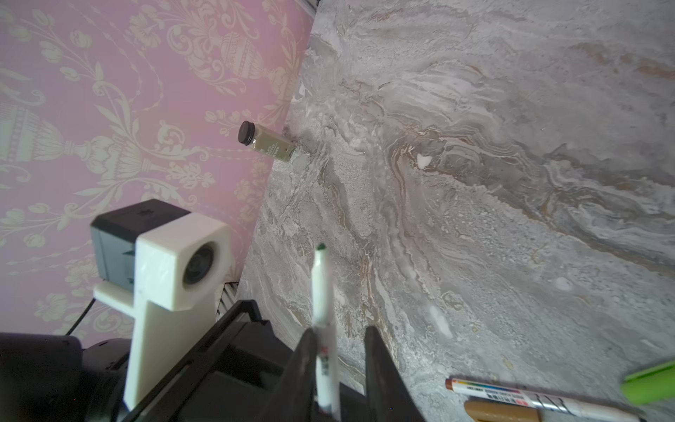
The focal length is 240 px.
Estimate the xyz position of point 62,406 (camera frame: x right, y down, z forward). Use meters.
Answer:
(-0.144, 0.098, 0.123)

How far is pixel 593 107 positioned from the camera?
8.08 inches

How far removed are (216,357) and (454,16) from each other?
16.58 inches

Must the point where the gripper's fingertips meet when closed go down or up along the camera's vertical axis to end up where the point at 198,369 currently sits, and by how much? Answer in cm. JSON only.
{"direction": "down", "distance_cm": 2.8}

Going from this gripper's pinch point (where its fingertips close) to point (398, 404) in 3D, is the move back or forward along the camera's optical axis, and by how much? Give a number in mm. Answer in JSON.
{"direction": "back", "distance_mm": 35}

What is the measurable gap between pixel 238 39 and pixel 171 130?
23.8 centimetres

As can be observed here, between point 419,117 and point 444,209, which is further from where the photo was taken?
point 419,117

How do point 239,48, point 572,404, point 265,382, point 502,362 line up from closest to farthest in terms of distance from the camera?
point 265,382, point 572,404, point 502,362, point 239,48

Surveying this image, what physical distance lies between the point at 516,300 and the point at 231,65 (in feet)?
2.071

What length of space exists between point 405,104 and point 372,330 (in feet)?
1.046

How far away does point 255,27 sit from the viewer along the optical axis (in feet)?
1.774

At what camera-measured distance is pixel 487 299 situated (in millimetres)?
235

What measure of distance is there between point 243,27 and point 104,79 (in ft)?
0.923

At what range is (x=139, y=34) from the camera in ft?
1.378

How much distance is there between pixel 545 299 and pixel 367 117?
0.308 meters

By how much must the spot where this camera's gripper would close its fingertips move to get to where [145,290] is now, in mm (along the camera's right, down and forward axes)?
(-77, -18, 1)

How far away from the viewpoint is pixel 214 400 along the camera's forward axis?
107mm

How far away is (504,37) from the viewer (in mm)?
265

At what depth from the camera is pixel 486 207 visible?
0.249 meters

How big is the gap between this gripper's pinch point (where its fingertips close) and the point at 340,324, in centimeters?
28.3

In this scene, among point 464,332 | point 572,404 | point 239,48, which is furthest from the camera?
point 239,48

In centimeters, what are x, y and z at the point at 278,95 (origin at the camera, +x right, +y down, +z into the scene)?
(-15.9, -26.8, 61.5)

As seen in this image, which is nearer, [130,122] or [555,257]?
[555,257]

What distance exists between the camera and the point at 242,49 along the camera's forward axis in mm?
534

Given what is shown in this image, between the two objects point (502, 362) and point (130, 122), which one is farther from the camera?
point (130, 122)

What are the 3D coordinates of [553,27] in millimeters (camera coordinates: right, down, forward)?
(213, -167, 235)

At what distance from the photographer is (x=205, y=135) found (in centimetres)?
52.6
